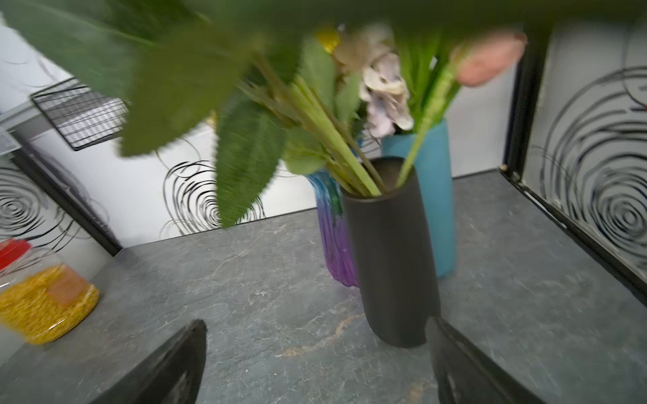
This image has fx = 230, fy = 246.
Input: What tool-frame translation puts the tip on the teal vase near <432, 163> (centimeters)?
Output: Right 12.7 centimeters, up 1.0 centimeters and forward 18.2 centimeters.
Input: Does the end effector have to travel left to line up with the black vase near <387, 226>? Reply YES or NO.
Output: NO.
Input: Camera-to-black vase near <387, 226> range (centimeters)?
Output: Approx. 19.9 centimeters.
